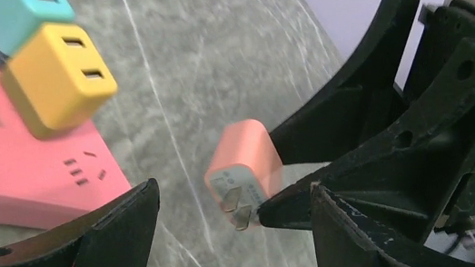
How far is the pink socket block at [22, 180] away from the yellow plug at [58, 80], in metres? Approximately 0.051 metres
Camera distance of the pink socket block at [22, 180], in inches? Approximately 6.6 inches
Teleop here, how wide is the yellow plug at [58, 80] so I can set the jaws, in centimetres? Approximately 4.8 centimetres
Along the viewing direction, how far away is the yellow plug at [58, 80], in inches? Approximately 6.4 inches
